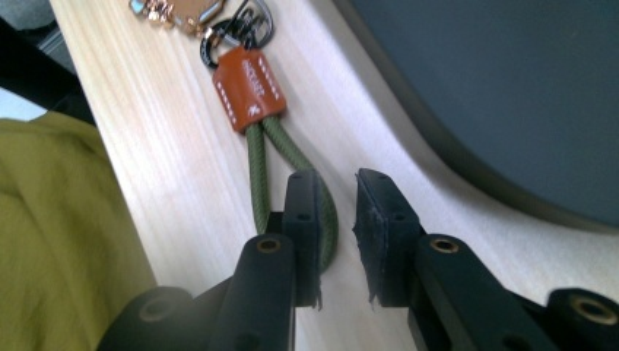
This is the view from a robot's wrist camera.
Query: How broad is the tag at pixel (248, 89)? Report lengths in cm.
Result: approx. 2.5 cm
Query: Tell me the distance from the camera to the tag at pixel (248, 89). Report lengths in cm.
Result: approx. 13.5 cm
